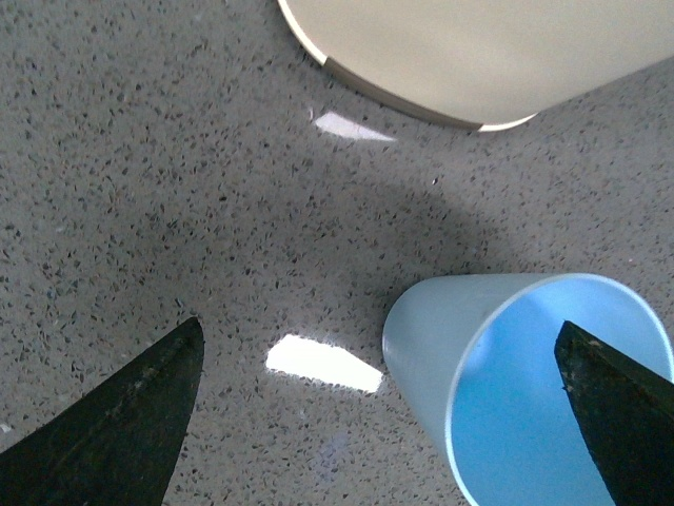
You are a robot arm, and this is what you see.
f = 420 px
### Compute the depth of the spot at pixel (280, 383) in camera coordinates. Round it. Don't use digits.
eighteen centimetres

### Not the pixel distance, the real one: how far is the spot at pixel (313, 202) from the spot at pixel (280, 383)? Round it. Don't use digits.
eight centimetres

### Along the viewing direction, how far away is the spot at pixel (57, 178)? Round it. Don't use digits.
sixteen centimetres

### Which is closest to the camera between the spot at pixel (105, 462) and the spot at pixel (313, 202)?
the spot at pixel (105, 462)

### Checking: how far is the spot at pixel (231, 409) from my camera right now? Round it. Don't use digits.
eighteen centimetres

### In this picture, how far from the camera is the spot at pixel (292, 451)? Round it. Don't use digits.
nineteen centimetres

